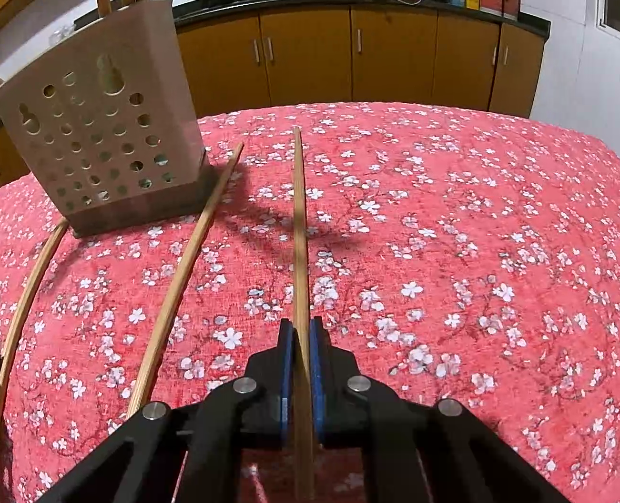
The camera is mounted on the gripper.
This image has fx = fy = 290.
Could you estimate how far the spot at pixel (263, 343) is from the camera? Answer in a sentence.
It's roughly 12.6 cm from the lens.
Seen from the camera, which is farther off, the spot at pixel (259, 188) or the single chopstick at (300, 231)? Answer in a sentence.
I think the spot at pixel (259, 188).
Depth estimate for the spot at pixel (85, 61), please. Answer in a sentence.
It's 9.3 cm away.
How far back from the lens is the spot at pixel (323, 301)? Answer in a sentence.
It's about 13.9 cm away.
Find which of the spot at pixel (392, 370) and the spot at pixel (259, 359) lies farther from the camera. Answer in a sentence.
It would be the spot at pixel (392, 370).
